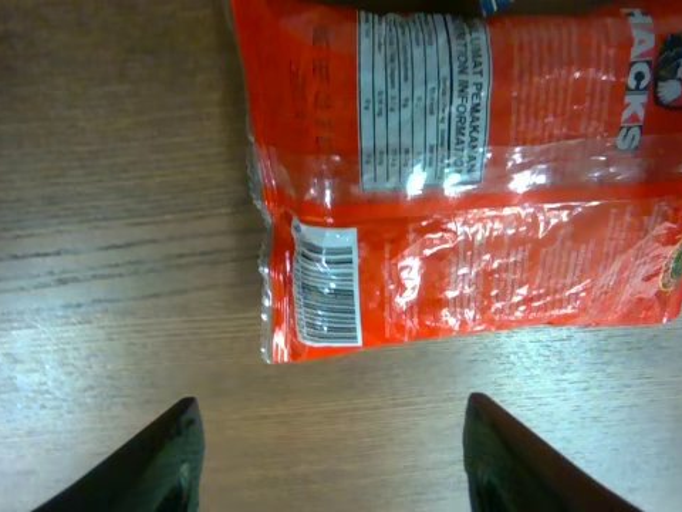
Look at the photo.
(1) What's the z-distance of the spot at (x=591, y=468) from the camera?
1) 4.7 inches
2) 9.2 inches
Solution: 2
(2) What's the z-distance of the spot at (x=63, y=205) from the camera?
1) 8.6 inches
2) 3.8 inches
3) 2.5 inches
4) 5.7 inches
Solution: 4
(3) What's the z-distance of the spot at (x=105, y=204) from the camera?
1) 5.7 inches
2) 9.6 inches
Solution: 1
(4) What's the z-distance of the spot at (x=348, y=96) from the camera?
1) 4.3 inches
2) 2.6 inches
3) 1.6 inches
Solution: 1
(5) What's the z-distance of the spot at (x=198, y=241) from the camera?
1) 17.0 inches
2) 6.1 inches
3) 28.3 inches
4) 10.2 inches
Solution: 2
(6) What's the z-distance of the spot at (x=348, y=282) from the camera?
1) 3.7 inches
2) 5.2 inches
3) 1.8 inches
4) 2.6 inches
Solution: 2
